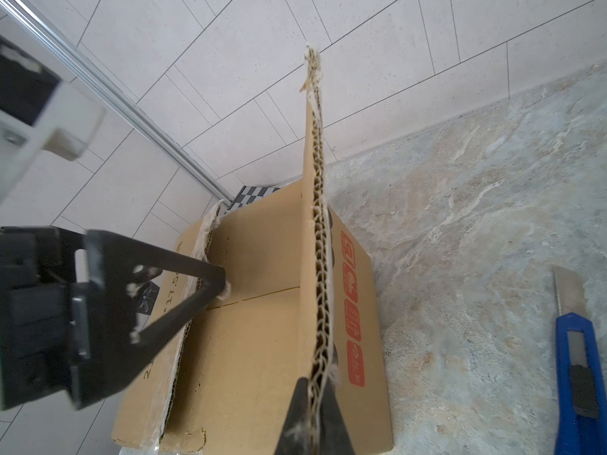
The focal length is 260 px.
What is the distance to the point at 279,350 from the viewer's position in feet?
0.57

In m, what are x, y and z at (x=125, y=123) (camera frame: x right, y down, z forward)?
(-0.447, -0.243, 0.668)

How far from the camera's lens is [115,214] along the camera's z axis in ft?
2.04

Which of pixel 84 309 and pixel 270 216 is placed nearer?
pixel 84 309

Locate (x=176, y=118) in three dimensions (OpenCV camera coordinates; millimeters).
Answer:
(-319, -254, 670)

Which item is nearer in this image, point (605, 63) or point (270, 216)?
point (270, 216)

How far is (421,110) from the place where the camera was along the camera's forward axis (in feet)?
1.65

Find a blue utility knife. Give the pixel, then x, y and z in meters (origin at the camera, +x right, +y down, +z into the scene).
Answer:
(579, 374), at (0.228, 0.113, 0.199)

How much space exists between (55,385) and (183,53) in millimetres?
595

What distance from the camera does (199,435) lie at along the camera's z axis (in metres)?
0.17

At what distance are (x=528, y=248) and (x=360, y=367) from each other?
0.771 ft

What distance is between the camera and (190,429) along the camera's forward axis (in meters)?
0.18

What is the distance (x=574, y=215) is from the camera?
0.28m

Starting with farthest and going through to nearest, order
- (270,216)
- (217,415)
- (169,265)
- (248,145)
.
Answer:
(248,145), (270,216), (217,415), (169,265)

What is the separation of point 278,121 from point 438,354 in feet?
1.74

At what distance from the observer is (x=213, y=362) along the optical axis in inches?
7.93

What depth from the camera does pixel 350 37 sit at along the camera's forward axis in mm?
446

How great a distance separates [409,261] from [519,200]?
15.0 cm
